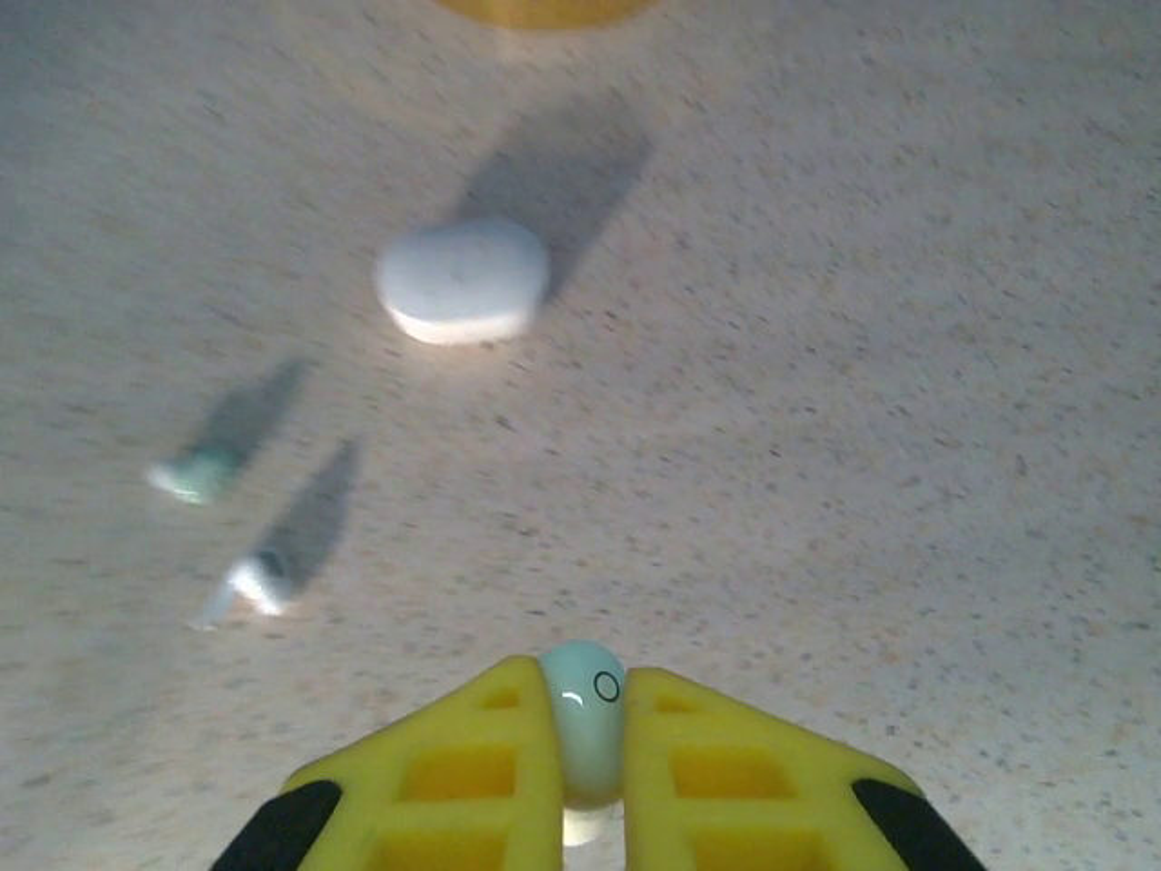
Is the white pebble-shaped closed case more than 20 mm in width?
yes

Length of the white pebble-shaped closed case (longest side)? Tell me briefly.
Roughly 60 mm.

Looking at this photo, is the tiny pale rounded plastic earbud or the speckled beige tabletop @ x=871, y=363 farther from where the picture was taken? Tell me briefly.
The speckled beige tabletop, by depth.

